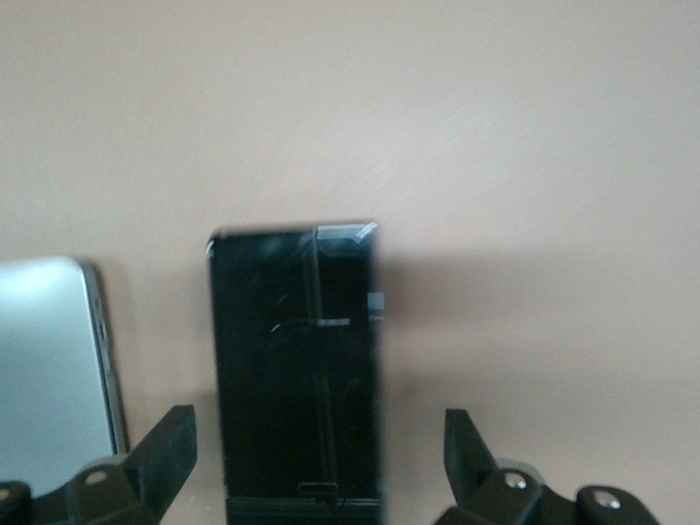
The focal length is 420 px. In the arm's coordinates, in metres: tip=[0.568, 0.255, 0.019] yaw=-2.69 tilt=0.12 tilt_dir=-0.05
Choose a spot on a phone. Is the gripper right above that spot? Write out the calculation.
Phone: at (293, 362)
Where the gripper would land: (329, 407)
Error right in the image: about -0.015 m
Error up in the image: about 0.018 m
Image right, in the arm's axes = (cos(yaw), sin(yaw)) = (cos(-2.69), sin(-2.69)) = (-0.900, -0.436)
Image up, in the arm's axes = (-sin(yaw), cos(yaw)) = (0.436, -0.900)
Move = error right * image right + error up * image up = -0.015 * (-0.900, -0.436) + 0.018 * (0.436, -0.900) = (0.021, -0.010) m
New position = tip + move = (0.568, 0.255) + (0.021, -0.010) = (0.589, 0.245) m
Distance to move = sqrt(0.021^2 + (-0.010)^2) = 0.023 m
Lined up (within 0.02 m)? 0.023 >= 0.02, so no
